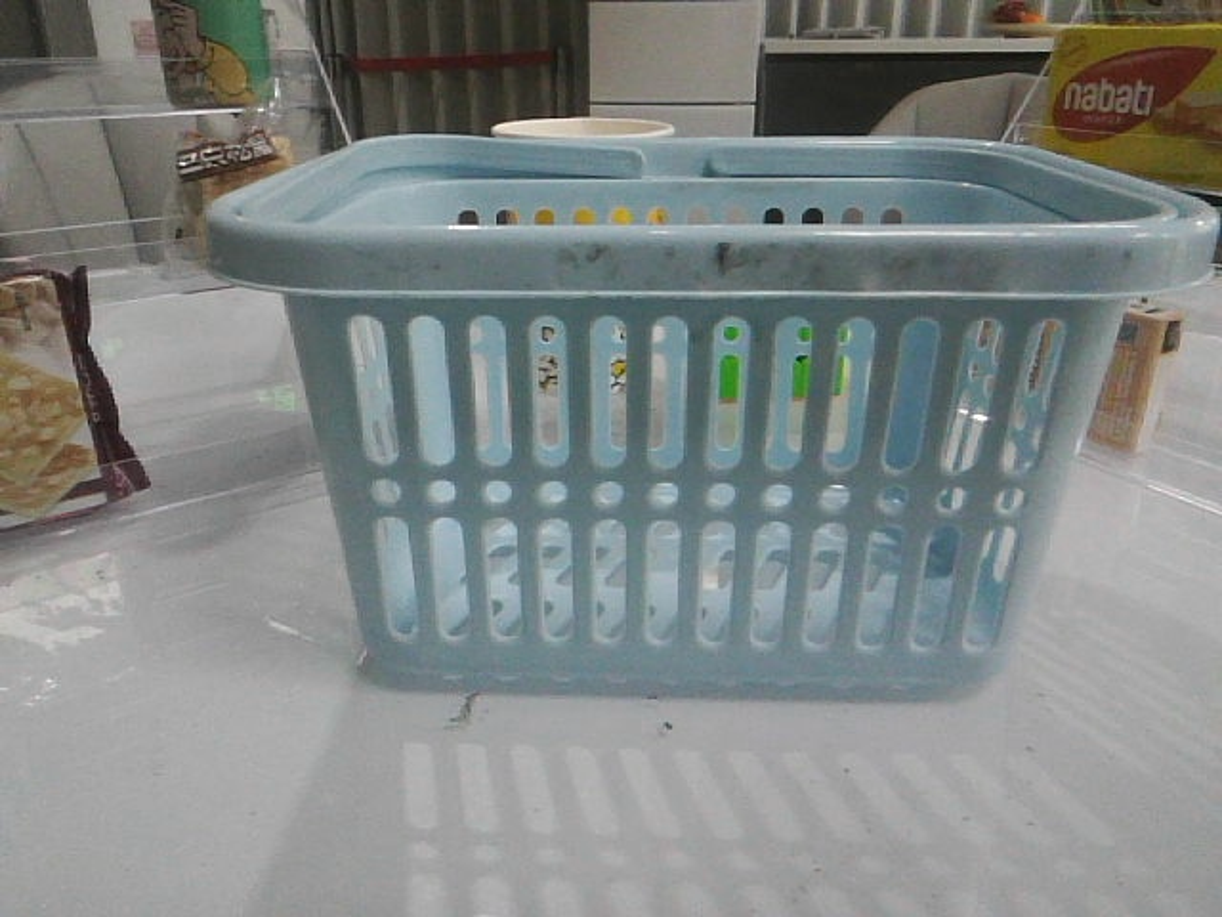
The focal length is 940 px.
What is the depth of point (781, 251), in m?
0.26
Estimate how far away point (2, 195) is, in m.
1.40
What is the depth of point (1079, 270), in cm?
25.9
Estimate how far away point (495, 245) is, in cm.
26.2
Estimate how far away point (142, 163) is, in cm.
161.3
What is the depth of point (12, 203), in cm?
140.8
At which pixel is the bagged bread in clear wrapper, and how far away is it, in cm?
(210, 165), 54.4 cm
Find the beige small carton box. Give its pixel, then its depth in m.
(1154, 331), 0.522 m
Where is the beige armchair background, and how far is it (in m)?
(995, 107), 1.630 m
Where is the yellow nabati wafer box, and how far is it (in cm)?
(1144, 100), 58.7 cm
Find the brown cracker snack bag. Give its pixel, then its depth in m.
(63, 442), 0.471 m
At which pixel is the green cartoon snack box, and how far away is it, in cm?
(212, 54), 58.6 cm
